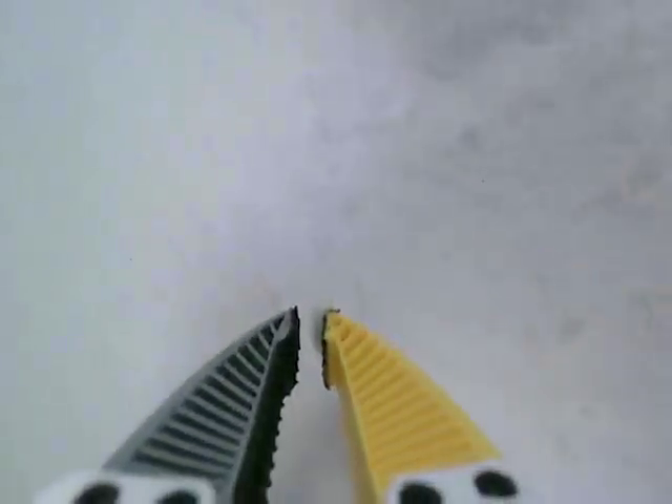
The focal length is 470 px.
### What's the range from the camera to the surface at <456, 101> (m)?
0.16

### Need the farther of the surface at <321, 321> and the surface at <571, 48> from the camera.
surface at <321, 321>

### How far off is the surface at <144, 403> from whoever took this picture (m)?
0.20

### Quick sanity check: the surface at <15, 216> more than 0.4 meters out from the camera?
no

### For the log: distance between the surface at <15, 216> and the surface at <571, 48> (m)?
0.30

